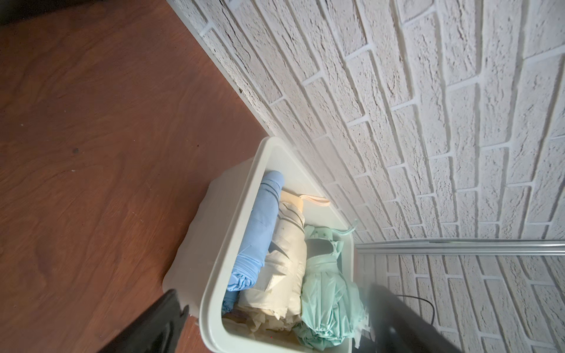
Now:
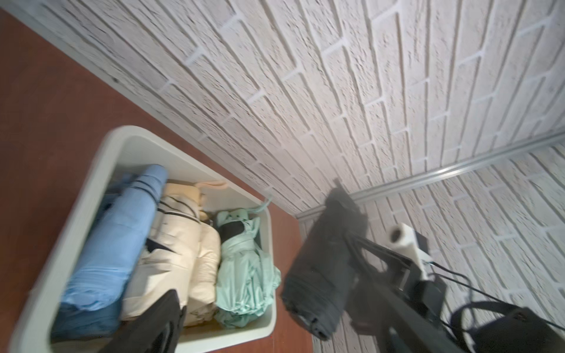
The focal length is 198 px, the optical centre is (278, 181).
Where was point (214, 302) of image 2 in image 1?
[300, 315]
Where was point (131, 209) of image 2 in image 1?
[266, 210]
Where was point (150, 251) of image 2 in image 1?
[270, 250]
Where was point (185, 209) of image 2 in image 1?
[296, 218]
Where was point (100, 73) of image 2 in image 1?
[232, 83]
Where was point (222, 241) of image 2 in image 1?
[309, 256]
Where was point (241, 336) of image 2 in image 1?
out of view
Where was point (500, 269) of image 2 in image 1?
out of view
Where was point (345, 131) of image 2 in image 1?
[445, 171]
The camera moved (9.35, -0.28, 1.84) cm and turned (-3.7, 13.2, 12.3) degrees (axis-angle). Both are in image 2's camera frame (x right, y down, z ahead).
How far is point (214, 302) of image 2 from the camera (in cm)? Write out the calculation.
In image 1: (300, 315)
Lens distortion: small, but non-square pixels can throw off triangulation
Depth by eye ≈ 29.2 cm
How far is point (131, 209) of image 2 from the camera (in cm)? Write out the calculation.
In image 1: (266, 210)
Lens distortion: small
With the camera's turn undone = (266, 210) rotated by (3.7, -13.2, -12.3) degrees = (225, 205)
Parallax in x = 225 - 131 = 94 px
Pixels from centre = 225 - 278 = -53 px
Depth = (focal length · move right - pixels from centre · move ahead) / parallax = (198 · 9.35 - (-53) · 1.84) / 94 = (1851.3 - (-97.52)) / 94 = 1948.82 / 94 = 20.7 cm
